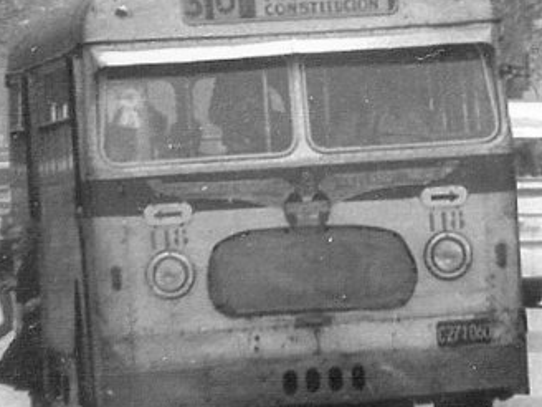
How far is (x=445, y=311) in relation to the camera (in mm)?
12511

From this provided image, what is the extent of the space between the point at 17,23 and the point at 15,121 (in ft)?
98.3

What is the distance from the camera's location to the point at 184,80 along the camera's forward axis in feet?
40.9

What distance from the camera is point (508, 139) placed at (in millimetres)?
12777

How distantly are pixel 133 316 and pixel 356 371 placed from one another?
1.16m

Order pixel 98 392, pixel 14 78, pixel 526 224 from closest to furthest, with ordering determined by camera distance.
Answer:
pixel 98 392
pixel 14 78
pixel 526 224

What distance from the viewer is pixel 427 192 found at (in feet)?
41.2

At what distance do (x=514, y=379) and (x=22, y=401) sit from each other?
6.63 metres

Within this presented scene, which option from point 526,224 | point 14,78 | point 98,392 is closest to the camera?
point 98,392

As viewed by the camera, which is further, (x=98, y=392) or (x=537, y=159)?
(x=537, y=159)

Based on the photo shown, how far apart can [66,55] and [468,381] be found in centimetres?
266

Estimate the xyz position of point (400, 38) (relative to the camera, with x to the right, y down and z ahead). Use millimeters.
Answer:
(658, -835, 12484)

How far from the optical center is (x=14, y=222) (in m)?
15.6

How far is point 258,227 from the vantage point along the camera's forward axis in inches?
489

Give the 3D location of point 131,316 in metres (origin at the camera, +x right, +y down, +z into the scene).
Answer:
(-0.70, 0.57, 12.31)

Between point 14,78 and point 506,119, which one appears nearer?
point 506,119

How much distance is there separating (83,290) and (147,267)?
0.39m

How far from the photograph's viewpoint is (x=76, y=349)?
41.9 ft

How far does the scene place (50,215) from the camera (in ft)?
44.9

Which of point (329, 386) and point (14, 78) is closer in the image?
point (329, 386)

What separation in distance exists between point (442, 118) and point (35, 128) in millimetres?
2807

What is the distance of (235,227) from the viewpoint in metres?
12.4

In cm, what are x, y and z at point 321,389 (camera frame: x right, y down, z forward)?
(25, 94, 1241)
